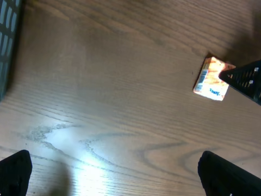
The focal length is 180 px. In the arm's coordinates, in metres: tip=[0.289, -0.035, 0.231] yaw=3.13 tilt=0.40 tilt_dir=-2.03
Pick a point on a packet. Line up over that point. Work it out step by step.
Packet: at (210, 81)
Where the gripper would land: (90, 103)
Gap right in the picture ≈ 0.231 m
Gap up in the picture ≈ 0.043 m
Picture right, in the arm's axes = (cos(yaw), sin(yaw)) = (cos(3.13), sin(3.13)) = (-1.000, 0.012)
Picture up, in the arm's axes = (-sin(yaw), cos(yaw)) = (-0.012, -1.000)
Move = gap right × picture right + gap up × picture up = 0.231 × (-1.000, 0.012) + 0.043 × (-0.012, -1.000) = (-0.232, -0.040) m
Goal = tip + move = (0.289, -0.035) + (-0.232, -0.040) = (0.057, -0.075) m
Distance to move = √((-0.232)² + (-0.040)²) = 0.235 m
Lined up before the move (within 0.02 m)? 0.235 ≥ 0.02, so no
